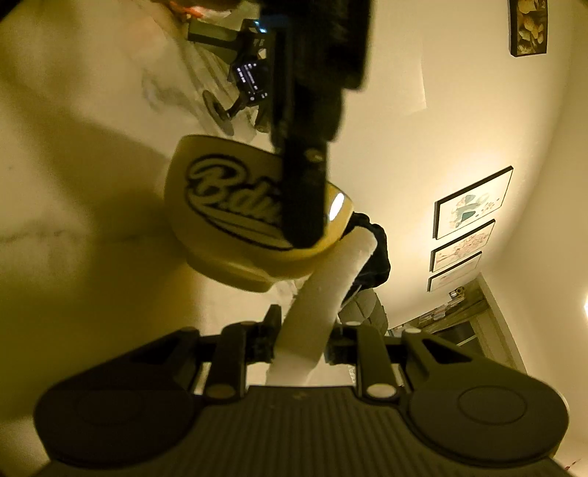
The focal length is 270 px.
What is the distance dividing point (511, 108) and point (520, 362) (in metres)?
4.183

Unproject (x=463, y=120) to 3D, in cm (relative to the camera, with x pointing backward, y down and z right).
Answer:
(-112.4, -65.5, 83.8)

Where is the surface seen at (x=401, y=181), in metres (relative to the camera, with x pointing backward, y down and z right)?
(-1.445, -0.374, 0.565)

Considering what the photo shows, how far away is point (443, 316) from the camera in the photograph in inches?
197.28

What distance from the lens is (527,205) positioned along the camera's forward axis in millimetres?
2123

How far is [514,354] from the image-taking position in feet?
11.042

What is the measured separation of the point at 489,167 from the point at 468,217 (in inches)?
24.46

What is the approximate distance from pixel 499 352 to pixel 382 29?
19.778 ft

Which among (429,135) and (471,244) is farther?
(471,244)

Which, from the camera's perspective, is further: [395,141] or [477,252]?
[477,252]

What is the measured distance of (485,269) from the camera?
372.8cm

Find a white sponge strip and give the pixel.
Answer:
[323,290]

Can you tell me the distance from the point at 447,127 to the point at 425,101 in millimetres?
240

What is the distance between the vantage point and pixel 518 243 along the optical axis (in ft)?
8.642

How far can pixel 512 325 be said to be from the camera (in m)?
3.325

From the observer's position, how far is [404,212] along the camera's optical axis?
171.6 centimetres

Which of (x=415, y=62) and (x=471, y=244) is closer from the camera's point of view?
(x=415, y=62)

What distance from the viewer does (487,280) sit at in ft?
12.301
